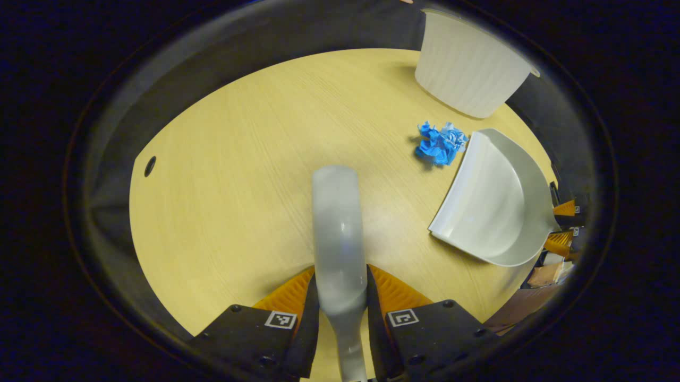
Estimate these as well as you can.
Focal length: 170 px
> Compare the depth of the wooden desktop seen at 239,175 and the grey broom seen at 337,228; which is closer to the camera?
Should be the grey broom.
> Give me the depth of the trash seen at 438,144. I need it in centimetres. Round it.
The depth is 17 cm.
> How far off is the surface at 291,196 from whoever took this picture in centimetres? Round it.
That's 18 cm.
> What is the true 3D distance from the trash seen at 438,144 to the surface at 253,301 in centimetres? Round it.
Roughly 29 cm.
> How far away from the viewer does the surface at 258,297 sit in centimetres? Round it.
Close to 13 cm.
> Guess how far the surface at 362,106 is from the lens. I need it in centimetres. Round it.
Roughly 23 cm.
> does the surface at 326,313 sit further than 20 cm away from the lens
no
